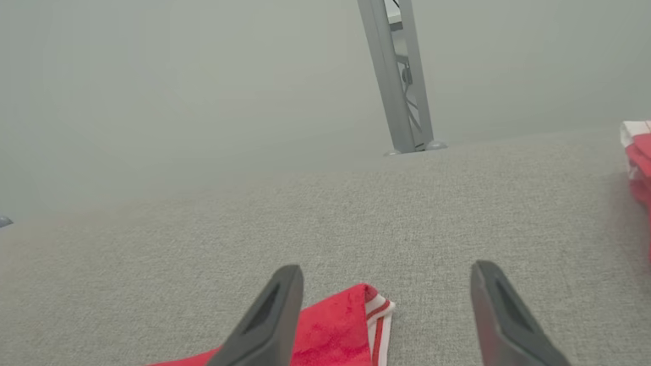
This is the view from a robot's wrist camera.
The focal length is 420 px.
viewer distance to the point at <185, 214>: 41.8 cm
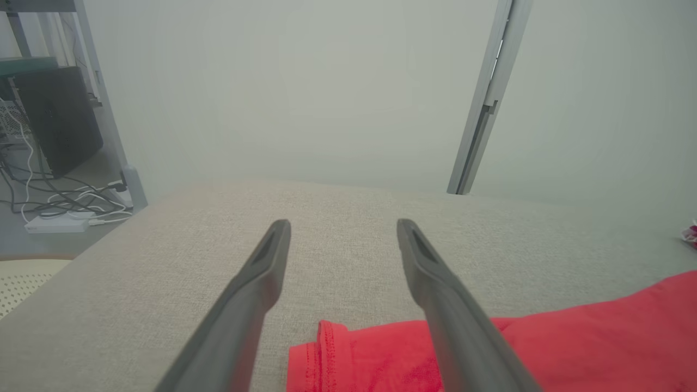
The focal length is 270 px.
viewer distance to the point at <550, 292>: 26.0 cm
